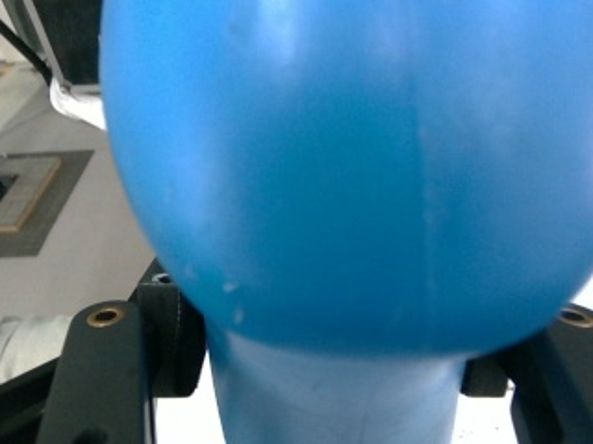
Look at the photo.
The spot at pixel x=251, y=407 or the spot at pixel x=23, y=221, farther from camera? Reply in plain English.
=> For the spot at pixel x=251, y=407 versus the spot at pixel x=23, y=221, the deeper object is the spot at pixel x=23, y=221.
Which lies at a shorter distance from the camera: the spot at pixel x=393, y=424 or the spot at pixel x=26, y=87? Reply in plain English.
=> Of the spot at pixel x=393, y=424 and the spot at pixel x=26, y=87, the shallower in depth is the spot at pixel x=393, y=424.
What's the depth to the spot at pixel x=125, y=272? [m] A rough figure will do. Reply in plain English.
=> Seen from the camera, the spot at pixel x=125, y=272 lies at a depth of 1.2 m.
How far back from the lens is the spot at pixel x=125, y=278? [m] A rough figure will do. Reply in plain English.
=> The spot at pixel x=125, y=278 appears at a camera distance of 1.2 m.
